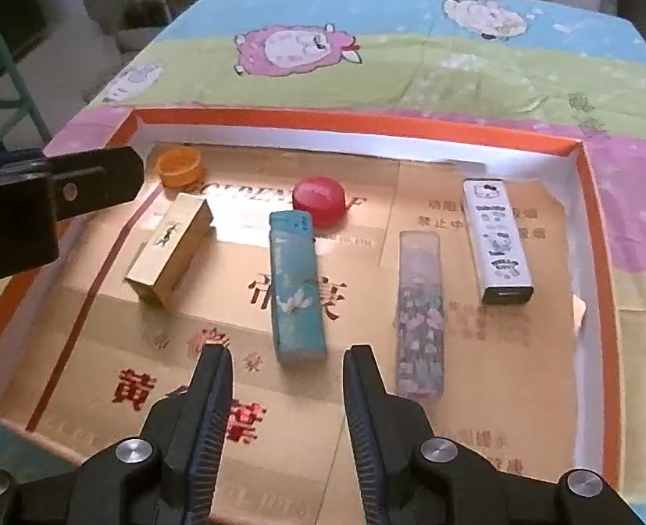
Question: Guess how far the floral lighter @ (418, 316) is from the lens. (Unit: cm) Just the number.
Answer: 20.4

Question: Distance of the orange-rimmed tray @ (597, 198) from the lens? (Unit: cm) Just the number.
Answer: 22.2

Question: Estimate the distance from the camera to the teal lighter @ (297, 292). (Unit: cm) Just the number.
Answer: 22.5

